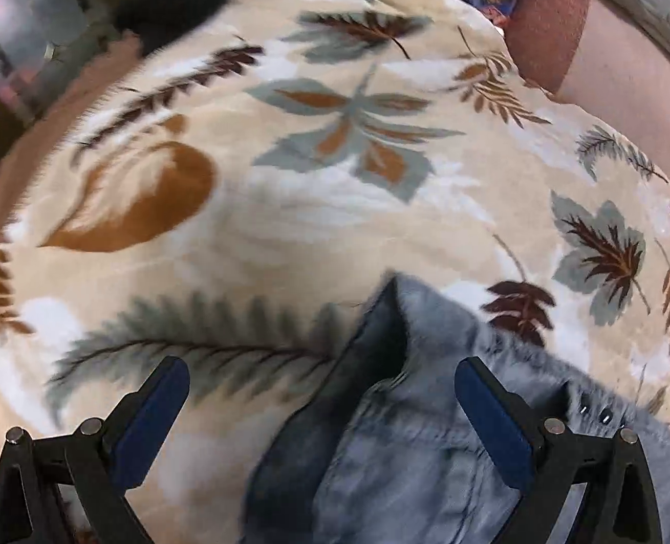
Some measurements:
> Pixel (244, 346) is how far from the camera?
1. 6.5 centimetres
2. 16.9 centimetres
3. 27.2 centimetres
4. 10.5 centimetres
2.
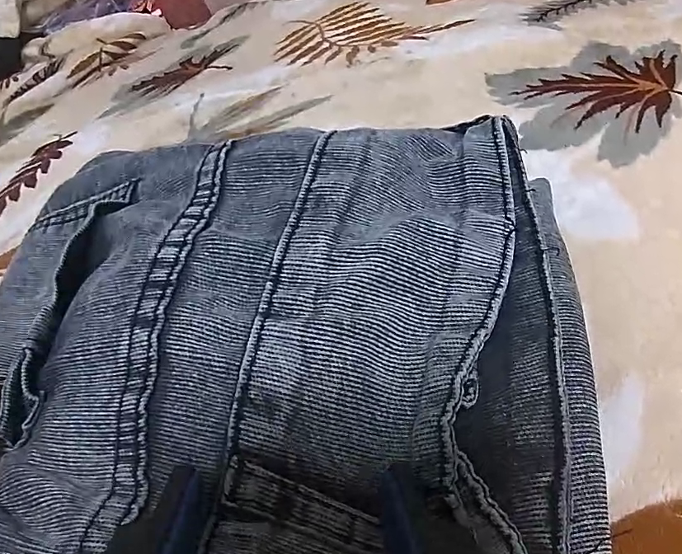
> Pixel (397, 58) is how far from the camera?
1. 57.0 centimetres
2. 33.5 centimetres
2.
